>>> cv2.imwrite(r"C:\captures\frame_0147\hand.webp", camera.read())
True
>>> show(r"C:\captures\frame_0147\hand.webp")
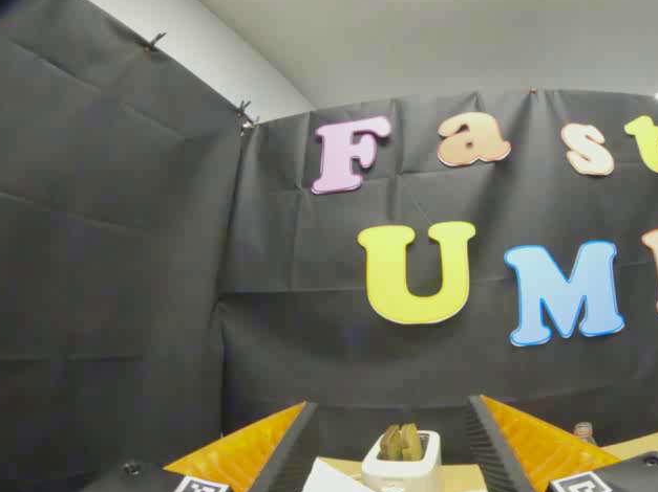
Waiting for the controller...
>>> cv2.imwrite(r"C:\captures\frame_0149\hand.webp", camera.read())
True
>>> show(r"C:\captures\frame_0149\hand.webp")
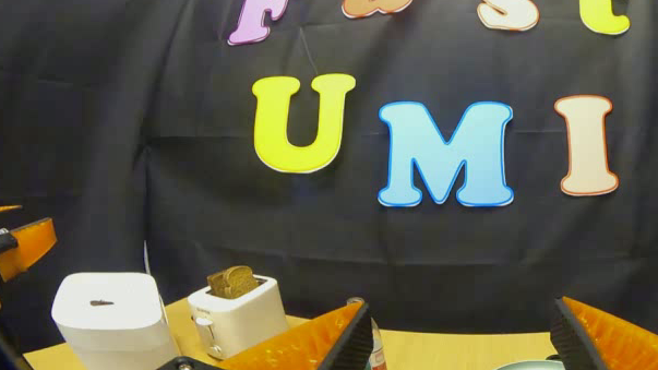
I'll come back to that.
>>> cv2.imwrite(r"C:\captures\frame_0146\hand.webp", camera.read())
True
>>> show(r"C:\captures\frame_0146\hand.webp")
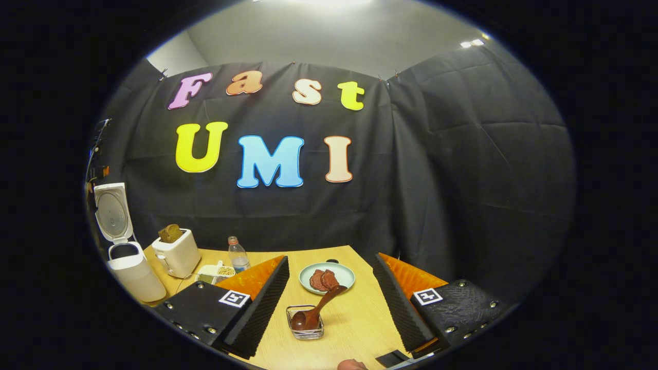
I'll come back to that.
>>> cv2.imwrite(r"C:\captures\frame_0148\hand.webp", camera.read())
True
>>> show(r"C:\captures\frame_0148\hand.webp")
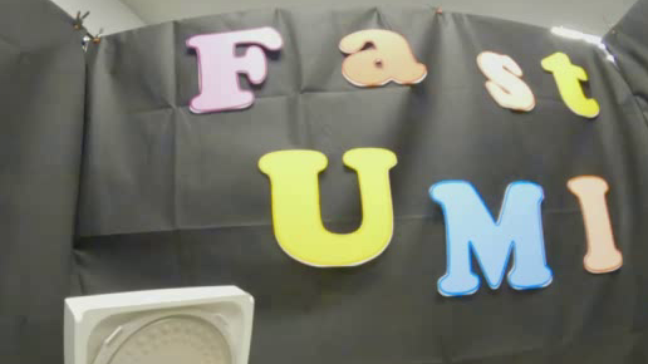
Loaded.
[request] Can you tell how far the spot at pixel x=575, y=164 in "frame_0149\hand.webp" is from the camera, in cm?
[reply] Approx. 75cm.
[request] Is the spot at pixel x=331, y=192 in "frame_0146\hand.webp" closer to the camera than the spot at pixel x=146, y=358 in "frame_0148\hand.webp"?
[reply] Nope.
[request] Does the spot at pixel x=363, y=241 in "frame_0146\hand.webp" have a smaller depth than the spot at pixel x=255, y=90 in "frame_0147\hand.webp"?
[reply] Yep.
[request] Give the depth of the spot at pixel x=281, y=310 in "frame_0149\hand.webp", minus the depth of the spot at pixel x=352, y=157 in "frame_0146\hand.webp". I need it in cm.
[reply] -18cm.
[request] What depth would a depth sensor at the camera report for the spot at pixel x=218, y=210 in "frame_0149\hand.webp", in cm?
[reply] Approx. 117cm.
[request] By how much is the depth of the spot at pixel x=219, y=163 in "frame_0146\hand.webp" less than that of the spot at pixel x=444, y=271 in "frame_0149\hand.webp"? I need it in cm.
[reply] 14cm.
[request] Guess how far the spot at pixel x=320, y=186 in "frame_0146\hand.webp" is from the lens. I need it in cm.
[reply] Approx. 94cm.
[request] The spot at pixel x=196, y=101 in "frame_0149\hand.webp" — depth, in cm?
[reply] Approx. 126cm.
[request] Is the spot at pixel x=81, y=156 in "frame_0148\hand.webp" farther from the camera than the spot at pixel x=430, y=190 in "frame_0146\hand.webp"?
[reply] Yep.
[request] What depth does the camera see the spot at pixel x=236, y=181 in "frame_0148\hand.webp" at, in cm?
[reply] Approx. 103cm.
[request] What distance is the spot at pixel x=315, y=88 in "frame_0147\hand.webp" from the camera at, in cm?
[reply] Approx. 339cm.
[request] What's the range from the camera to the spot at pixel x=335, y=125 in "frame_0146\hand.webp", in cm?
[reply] Approx. 97cm.
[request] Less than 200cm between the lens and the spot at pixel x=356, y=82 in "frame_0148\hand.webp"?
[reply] Yep.
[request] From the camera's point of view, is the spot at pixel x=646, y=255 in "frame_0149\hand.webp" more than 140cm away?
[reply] Nope.
